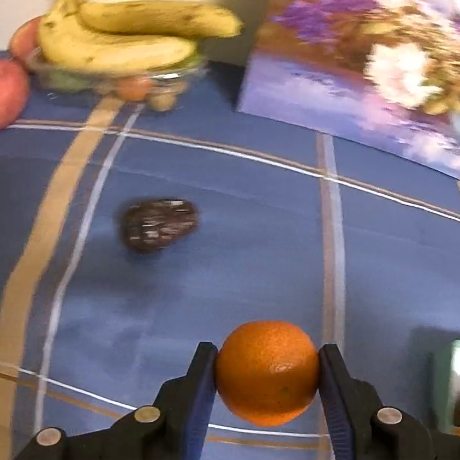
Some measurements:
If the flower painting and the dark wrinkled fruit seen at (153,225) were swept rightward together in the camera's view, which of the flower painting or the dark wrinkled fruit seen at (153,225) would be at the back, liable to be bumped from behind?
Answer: the dark wrinkled fruit
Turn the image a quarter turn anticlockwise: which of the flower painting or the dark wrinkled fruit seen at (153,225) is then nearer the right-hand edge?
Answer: the dark wrinkled fruit
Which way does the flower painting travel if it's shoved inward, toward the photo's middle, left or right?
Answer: left
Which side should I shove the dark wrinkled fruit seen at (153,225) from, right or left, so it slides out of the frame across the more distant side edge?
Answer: left
